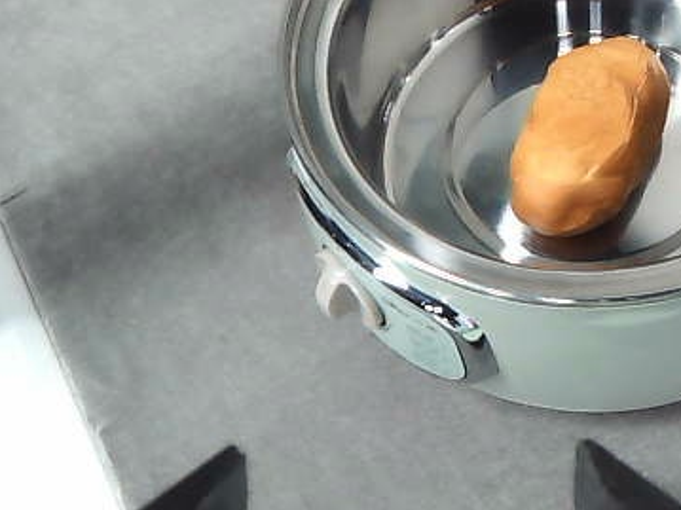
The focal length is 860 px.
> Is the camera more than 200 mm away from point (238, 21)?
yes
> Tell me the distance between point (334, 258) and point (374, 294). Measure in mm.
23
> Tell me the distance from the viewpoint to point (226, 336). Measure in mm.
453
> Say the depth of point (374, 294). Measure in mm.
325
